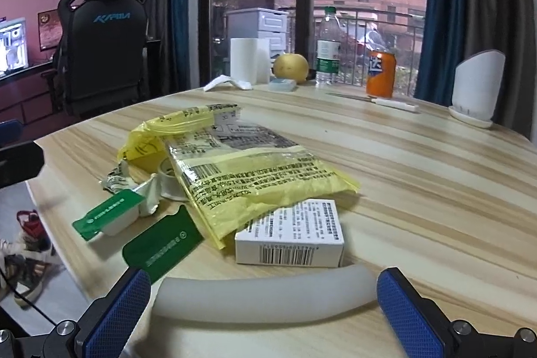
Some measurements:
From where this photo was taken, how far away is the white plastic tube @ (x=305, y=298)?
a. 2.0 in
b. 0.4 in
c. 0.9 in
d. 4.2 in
d. 4.2 in
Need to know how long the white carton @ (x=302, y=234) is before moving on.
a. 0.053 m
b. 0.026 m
a. 0.053 m
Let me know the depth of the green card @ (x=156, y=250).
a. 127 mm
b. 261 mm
a. 127 mm
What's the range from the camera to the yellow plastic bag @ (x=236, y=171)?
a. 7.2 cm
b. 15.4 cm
b. 15.4 cm
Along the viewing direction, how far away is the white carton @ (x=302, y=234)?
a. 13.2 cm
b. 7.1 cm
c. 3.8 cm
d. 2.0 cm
a. 13.2 cm
